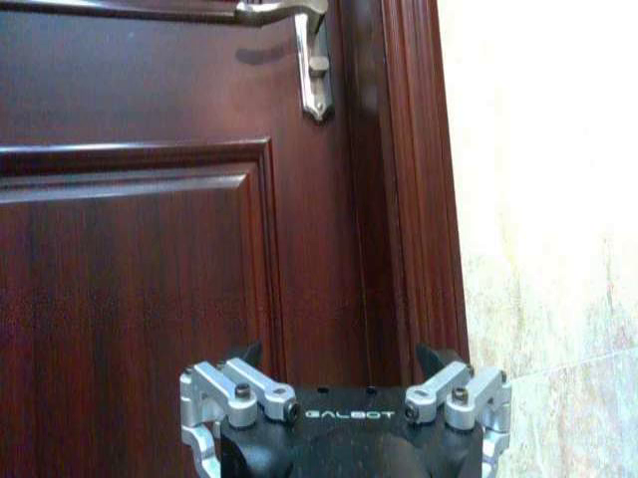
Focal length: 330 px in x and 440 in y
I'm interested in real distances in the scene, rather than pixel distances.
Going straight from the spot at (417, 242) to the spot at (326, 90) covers 8.1 in.
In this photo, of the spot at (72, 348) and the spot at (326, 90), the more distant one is the spot at (326, 90).
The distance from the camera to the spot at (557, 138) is 16.9 in.
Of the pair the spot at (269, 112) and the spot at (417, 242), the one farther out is the spot at (269, 112).
